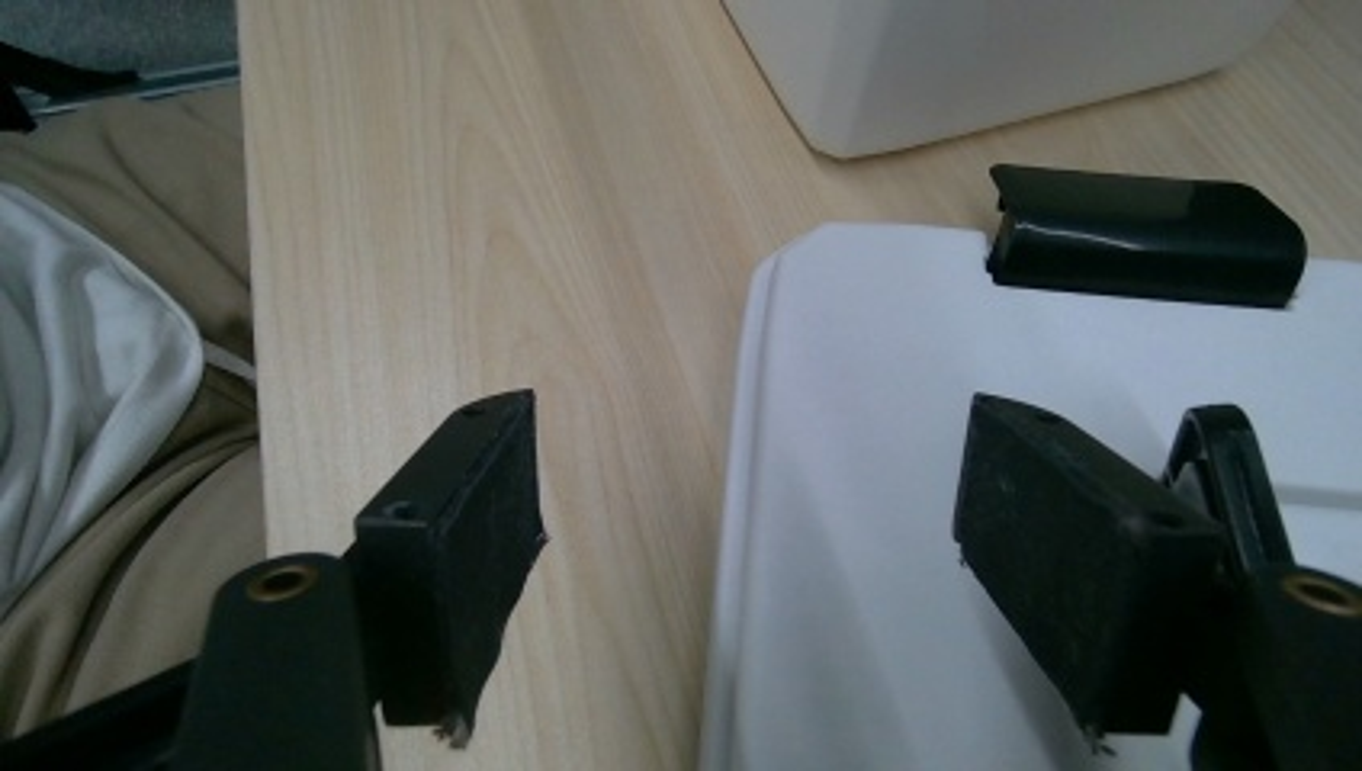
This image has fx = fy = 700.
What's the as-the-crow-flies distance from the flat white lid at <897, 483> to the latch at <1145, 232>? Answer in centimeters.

8.5 cm

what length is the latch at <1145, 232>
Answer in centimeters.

6.7 cm

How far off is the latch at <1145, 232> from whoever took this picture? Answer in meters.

0.160 m

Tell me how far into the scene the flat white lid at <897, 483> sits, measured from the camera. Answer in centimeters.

14.5 cm

